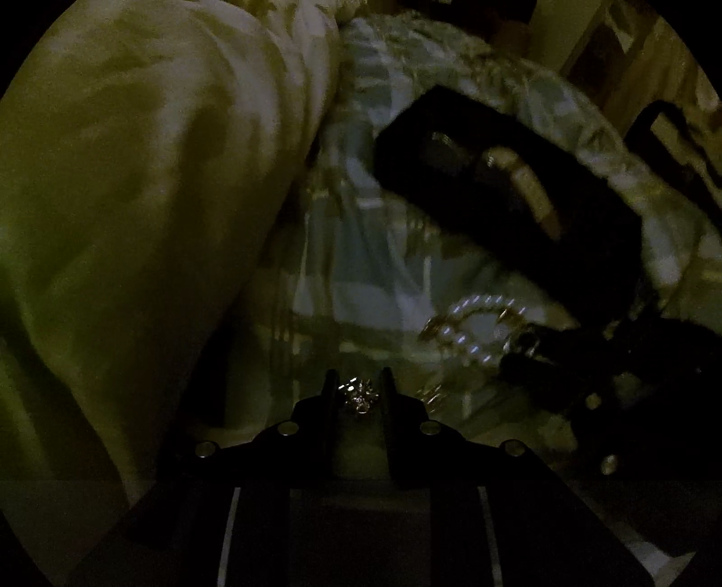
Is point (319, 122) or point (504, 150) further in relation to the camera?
point (319, 122)

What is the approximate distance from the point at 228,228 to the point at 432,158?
13.6cm

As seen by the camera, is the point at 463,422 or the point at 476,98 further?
the point at 476,98

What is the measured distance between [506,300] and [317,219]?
5.16 inches

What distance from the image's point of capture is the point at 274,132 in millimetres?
109

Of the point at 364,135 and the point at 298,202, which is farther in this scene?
the point at 364,135

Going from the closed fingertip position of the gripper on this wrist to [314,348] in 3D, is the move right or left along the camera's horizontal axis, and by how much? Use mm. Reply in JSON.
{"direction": "left", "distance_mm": 24}

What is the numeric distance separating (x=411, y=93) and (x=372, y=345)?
0.844 feet

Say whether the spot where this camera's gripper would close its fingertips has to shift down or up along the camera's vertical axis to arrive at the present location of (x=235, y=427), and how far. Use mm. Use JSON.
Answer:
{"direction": "down", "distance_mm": 31}

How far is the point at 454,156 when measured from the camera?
152 millimetres

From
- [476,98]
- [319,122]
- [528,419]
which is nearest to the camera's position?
[528,419]

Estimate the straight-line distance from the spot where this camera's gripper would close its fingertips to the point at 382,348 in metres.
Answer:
0.02

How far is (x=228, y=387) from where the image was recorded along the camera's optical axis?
0.441 ft

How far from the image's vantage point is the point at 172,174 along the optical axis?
0.06 meters

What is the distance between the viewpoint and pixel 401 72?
25.5 centimetres

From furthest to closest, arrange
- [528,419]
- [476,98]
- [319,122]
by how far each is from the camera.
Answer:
[476,98] → [319,122] → [528,419]

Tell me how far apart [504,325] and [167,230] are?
0.587 ft

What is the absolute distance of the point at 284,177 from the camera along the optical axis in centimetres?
13.6

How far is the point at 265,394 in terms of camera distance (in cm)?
13.9

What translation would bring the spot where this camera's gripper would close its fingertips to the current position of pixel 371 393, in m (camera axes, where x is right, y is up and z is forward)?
(0.006, -0.013, 0.009)

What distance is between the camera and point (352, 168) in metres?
0.17

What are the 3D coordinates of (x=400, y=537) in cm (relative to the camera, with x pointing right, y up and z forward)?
(1.9, -11.1, 9.5)

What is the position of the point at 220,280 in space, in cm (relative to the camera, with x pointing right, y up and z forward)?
(-5.8, 0.9, 10.4)

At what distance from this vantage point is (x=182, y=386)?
95 millimetres

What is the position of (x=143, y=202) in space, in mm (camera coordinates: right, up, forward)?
(-61, 28, 57)

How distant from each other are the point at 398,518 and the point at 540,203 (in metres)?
0.18

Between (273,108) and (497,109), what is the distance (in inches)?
10.83
